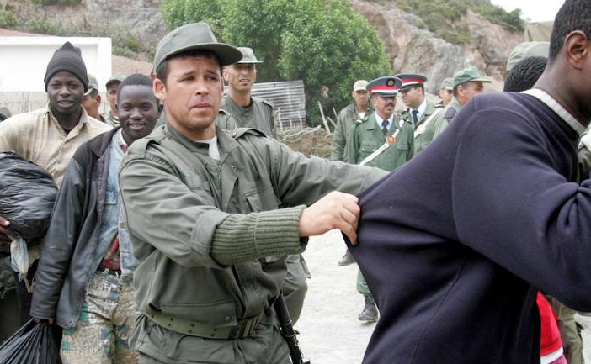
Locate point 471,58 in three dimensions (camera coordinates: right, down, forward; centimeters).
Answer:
(1171, -828, 4742)

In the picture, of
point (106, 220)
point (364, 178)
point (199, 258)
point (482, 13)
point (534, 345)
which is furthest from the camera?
point (482, 13)

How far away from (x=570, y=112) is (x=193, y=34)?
4.83 feet

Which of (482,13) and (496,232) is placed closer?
(496,232)

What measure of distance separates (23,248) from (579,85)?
312 centimetres

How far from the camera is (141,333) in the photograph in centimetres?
273

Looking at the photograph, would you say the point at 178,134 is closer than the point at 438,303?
No

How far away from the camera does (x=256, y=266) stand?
2580 mm

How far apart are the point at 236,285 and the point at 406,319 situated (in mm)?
891

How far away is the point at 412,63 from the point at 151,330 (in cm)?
4207

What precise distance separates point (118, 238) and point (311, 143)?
13539 mm

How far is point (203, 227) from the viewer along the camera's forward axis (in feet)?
6.80

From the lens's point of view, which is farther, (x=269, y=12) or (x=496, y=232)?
(x=269, y=12)

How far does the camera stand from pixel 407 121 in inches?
325

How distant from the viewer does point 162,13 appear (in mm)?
38378

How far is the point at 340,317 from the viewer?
685 cm

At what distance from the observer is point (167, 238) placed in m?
2.21

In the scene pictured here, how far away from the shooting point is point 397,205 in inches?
68.0

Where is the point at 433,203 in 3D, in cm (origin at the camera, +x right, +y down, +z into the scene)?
(32, 5, 165)

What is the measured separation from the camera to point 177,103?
2645 mm

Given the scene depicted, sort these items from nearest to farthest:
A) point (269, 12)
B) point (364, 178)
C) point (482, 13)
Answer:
point (364, 178)
point (269, 12)
point (482, 13)

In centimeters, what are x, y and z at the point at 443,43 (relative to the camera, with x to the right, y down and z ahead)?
(916, -864, 4404)

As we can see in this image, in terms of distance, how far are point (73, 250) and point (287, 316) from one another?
53.2 inches
